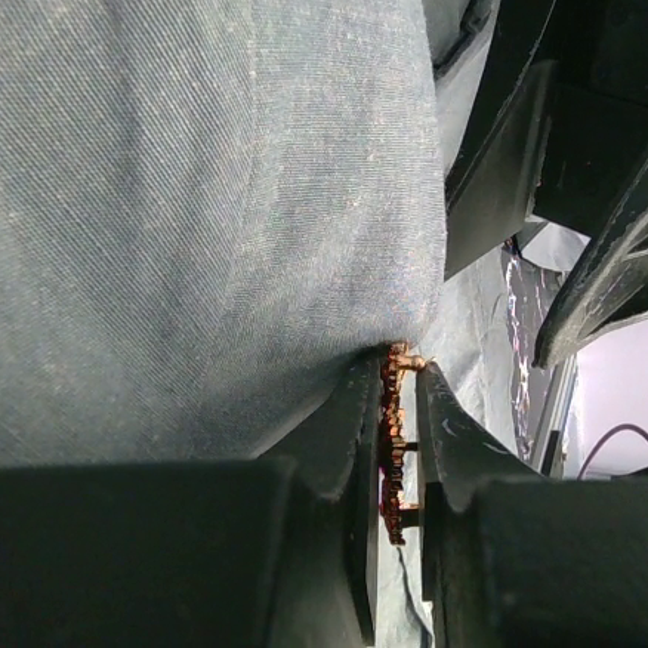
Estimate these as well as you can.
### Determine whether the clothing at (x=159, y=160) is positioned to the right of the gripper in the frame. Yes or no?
No.

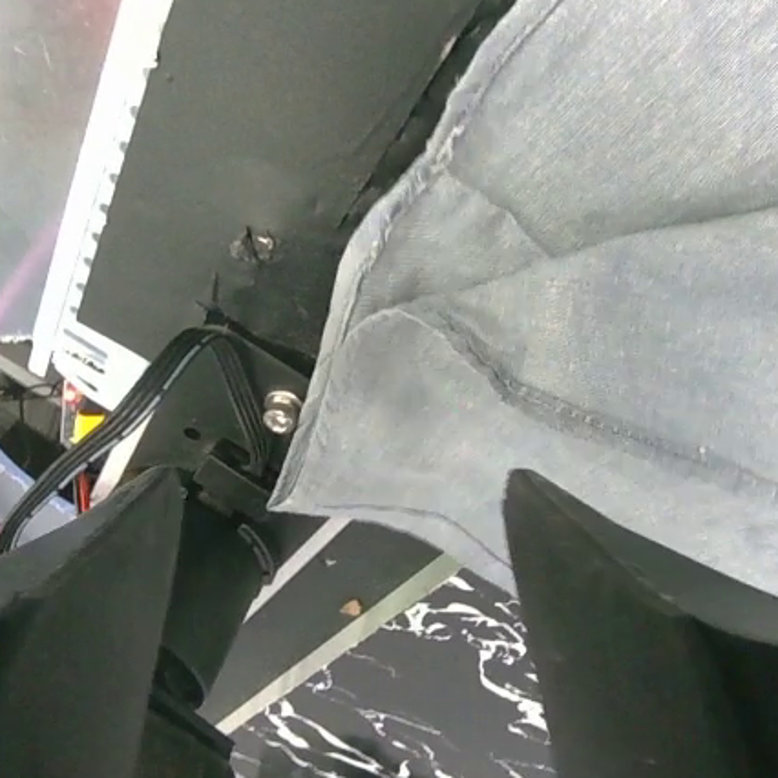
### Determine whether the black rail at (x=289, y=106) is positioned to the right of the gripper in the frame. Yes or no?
No.

